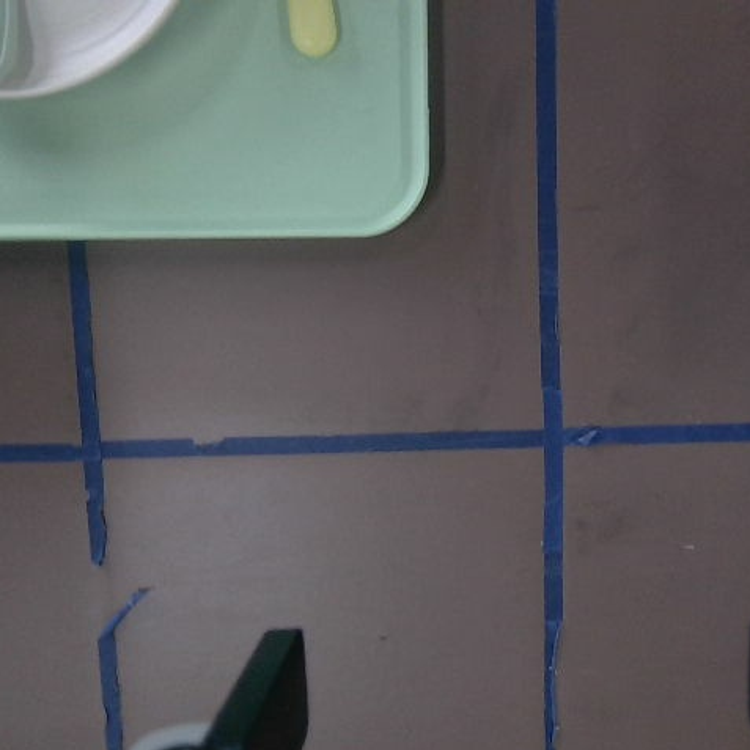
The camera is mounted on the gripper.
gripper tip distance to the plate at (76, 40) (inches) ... 14
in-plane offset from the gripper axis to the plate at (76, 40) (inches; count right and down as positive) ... (-8, -8)
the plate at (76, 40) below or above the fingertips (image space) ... above
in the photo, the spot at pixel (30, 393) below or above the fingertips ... above
